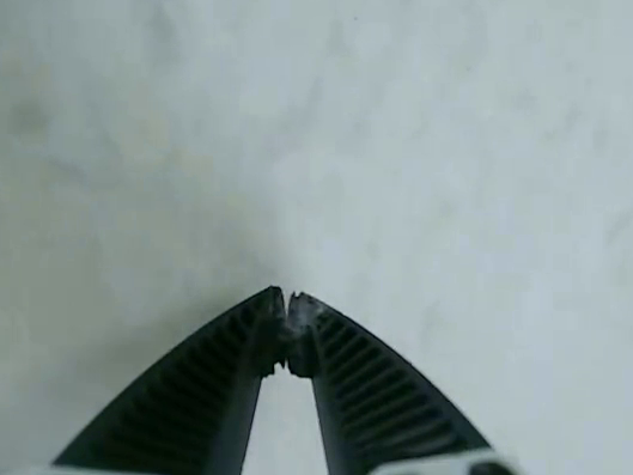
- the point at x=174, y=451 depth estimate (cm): 8.7
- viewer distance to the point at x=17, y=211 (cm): 12.7
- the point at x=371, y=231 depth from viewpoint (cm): 14.7
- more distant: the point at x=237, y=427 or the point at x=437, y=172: point at x=437, y=172
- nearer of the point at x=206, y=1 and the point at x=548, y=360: point at x=206, y=1
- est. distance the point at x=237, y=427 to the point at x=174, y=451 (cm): 1.5
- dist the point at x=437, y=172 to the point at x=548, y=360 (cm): 6.7
